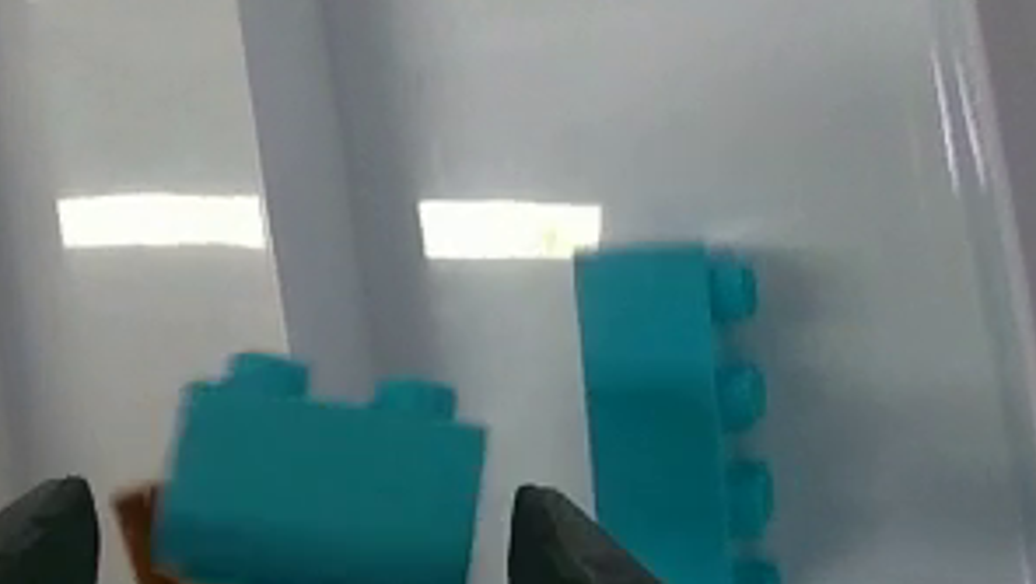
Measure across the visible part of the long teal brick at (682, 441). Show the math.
Actual size ≈ 2.2 cm
Endpoints: (588, 450), (742, 437)
Size in pixels = √((742 - 588)² + (450 - 437)²) = 155 px
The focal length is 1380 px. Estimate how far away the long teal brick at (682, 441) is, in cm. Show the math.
Distance = focal length · actual size / size in pixels = 1380 · 2.2 / 155 = 19.6 cm
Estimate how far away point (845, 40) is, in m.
0.213
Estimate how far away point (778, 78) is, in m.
0.217
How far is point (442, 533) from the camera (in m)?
0.151
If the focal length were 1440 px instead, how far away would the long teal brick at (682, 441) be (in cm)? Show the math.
Distance = focal length · actual size / size in pixels = 1440 · 2.2 / 155 = 20.4 cm
